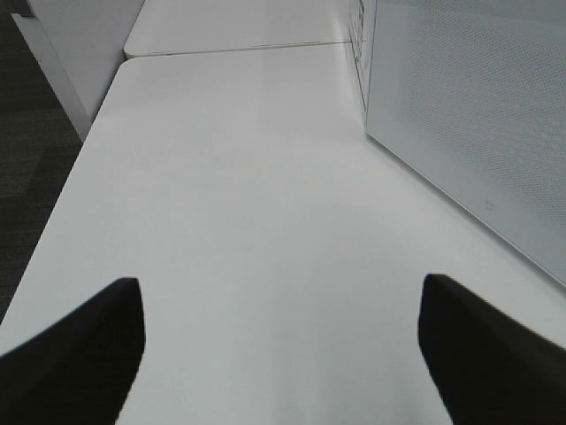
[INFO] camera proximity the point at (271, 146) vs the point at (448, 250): The point at (448, 250).
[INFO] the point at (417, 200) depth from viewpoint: 47 cm.
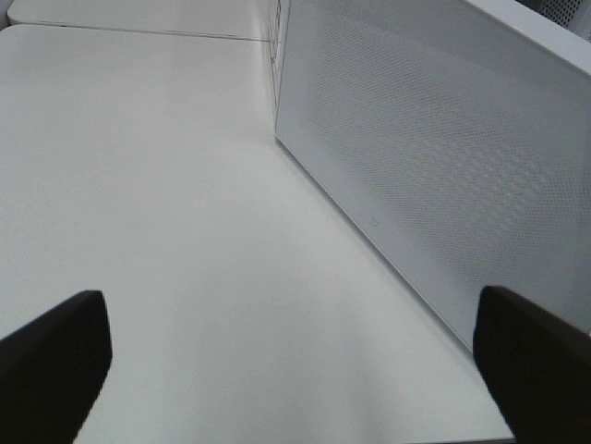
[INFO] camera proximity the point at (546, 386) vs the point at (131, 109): The point at (546, 386).
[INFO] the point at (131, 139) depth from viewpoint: 52 cm.
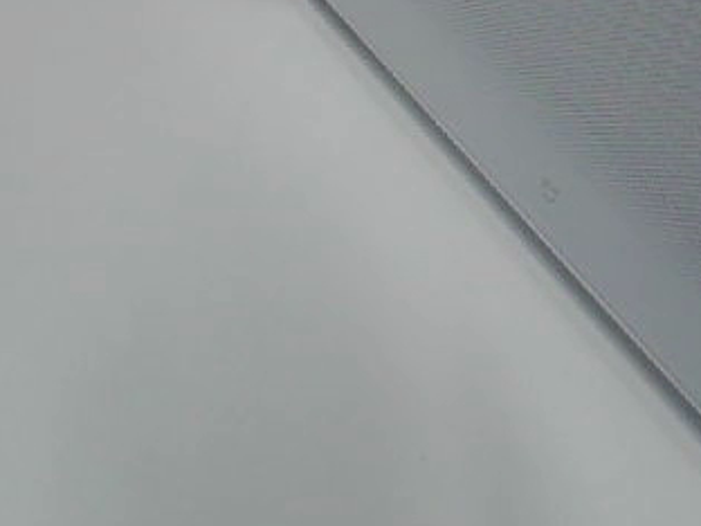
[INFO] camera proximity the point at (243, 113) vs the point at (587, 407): The point at (587, 407).
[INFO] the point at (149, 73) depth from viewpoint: 50 cm.
